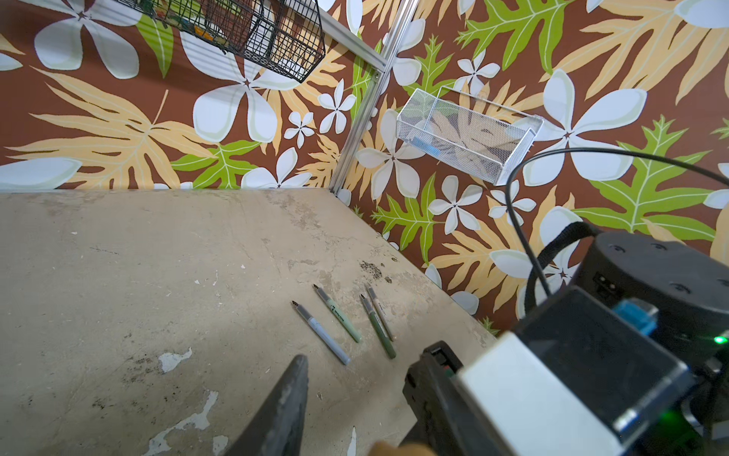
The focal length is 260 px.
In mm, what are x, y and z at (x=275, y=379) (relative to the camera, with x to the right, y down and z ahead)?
(-105, 173, 308)

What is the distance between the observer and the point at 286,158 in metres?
0.704

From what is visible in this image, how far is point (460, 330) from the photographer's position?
0.551 metres

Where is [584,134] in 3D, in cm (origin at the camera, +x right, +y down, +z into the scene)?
(44.4, -17.0, 51.2)

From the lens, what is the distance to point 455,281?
708mm

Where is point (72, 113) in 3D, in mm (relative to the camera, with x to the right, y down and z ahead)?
(-428, -154, 376)

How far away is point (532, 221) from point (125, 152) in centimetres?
81.8

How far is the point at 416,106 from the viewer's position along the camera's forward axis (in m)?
0.650

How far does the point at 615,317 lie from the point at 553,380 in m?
0.025

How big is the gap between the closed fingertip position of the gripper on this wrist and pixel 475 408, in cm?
4.1

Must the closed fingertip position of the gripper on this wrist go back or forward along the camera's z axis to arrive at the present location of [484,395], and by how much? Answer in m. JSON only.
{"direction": "back", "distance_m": 0.026}

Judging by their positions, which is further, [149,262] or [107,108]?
[107,108]

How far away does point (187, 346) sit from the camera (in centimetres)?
29.3

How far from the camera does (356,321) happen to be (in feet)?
1.438

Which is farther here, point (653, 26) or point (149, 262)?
point (653, 26)

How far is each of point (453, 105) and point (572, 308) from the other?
0.677 m

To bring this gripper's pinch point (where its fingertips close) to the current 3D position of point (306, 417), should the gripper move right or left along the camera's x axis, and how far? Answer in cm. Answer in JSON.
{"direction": "left", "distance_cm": 6.3}

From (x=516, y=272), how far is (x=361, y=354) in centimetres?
43.8

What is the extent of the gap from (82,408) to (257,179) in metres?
0.526

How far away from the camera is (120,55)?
0.377 m

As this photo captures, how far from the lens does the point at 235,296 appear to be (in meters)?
0.372

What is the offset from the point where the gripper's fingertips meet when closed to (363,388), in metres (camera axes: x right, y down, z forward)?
(0.002, 0.157, 0.254)

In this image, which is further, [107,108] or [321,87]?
[321,87]

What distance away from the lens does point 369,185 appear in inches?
33.32

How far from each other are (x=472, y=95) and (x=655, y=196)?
0.396 m

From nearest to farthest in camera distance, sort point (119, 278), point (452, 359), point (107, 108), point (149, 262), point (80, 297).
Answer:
point (452, 359) < point (80, 297) < point (119, 278) < point (149, 262) < point (107, 108)

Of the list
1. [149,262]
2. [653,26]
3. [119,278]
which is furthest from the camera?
[653,26]
